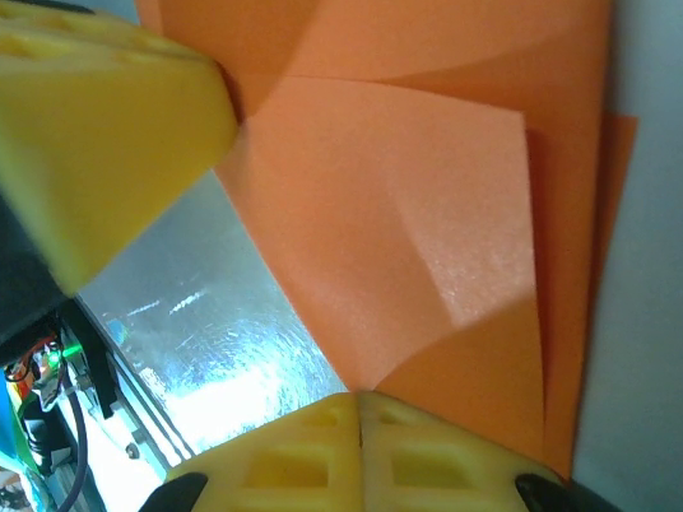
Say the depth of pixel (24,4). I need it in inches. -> roughly 3.8 inches
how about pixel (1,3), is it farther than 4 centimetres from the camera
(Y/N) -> Y
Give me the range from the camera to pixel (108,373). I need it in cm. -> roughly 30.6 centimetres
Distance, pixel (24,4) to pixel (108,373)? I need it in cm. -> roughly 25.4 centimetres
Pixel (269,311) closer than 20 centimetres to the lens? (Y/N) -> Y
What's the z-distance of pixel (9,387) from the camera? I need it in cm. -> roughly 72.6 centimetres
